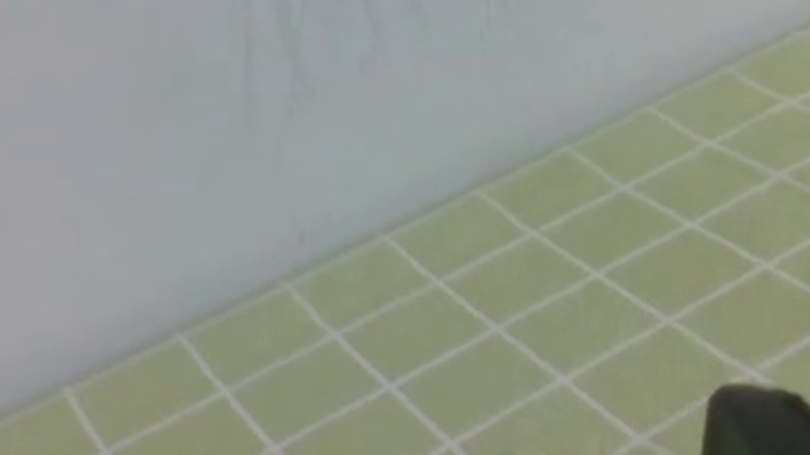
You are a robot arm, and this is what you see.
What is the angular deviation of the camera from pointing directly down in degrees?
56
